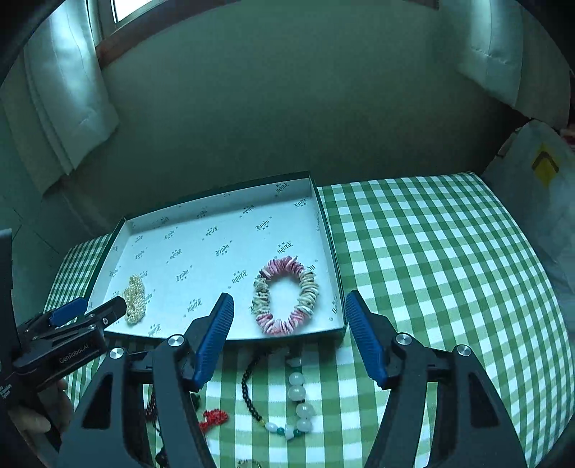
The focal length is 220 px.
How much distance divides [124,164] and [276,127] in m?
0.45

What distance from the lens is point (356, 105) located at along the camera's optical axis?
41.7 cm

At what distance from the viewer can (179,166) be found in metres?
0.51

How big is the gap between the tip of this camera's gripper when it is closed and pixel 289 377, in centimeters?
7.4

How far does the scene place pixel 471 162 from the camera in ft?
1.63

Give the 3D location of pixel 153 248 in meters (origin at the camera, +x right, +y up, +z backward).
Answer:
(-0.207, -0.011, -0.282)

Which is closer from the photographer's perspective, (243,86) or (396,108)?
(243,86)

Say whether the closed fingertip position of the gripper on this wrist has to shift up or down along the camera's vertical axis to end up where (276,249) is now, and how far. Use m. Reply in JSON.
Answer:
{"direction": "up", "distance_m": 0.026}

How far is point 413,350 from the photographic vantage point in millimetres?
65

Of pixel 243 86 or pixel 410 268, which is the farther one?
pixel 243 86

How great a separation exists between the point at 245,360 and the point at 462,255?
0.846 feet

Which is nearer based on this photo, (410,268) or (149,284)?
(410,268)

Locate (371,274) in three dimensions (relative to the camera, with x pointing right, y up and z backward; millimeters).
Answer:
(79, -34, -209)

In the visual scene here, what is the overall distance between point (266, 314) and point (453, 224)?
0.25m

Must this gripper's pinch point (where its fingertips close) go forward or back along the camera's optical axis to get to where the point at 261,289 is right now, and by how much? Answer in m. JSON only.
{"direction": "forward", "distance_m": 0.073}

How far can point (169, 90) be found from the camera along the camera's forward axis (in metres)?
0.35

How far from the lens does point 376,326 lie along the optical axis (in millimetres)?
83

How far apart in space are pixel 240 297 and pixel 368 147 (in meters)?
0.48

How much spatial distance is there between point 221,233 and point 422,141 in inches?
21.46

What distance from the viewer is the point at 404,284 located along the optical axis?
0.638 feet

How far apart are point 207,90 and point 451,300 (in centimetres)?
55.2

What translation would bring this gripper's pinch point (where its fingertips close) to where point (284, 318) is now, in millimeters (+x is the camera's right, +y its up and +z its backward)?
(-8, -34, -62)

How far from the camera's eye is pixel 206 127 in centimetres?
43.9

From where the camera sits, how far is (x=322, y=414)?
13.0 cm

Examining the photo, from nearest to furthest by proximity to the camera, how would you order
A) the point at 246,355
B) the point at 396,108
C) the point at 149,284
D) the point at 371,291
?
the point at 246,355 → the point at 371,291 → the point at 149,284 → the point at 396,108

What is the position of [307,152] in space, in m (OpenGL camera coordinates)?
(0.036, 0.215, -0.510)

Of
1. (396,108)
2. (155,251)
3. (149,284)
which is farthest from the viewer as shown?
(396,108)
